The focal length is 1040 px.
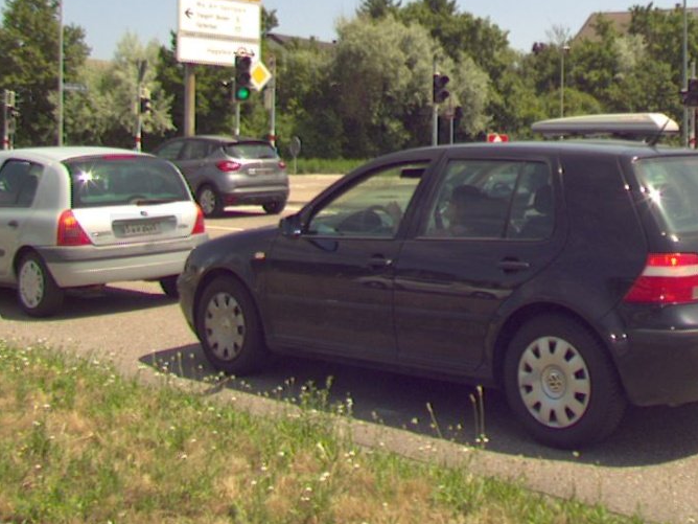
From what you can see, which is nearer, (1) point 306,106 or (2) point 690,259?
(2) point 690,259

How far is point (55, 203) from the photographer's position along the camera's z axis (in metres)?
9.05

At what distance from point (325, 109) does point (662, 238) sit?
5921 cm

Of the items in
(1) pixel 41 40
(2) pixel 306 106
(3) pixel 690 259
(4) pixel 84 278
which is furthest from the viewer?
(2) pixel 306 106

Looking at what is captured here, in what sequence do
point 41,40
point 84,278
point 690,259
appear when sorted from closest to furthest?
point 690,259 → point 84,278 → point 41,40

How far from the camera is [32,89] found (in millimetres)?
59867

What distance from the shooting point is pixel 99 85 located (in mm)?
59724

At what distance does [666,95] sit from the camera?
220ft

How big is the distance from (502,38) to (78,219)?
2284 inches

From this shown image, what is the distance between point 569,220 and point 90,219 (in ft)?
17.0

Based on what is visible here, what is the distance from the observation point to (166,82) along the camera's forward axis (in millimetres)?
59541

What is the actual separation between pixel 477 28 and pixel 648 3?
60.1 ft

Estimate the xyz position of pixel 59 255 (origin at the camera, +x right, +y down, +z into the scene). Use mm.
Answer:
(-2331, -78, 8868)

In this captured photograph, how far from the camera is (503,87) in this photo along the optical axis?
63230 mm

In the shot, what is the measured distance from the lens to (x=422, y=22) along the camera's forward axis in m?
66.2

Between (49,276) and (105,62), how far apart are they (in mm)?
52983

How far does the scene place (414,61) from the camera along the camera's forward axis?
63.5m

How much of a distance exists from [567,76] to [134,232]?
2473 inches

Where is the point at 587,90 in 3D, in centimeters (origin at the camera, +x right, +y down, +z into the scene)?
(1638, -1139, 6946)

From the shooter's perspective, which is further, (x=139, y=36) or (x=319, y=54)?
(x=319, y=54)

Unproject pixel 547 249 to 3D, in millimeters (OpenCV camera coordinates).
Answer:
(945, -60, 4917)

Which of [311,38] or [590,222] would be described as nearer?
[590,222]

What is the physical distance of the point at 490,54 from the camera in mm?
64356
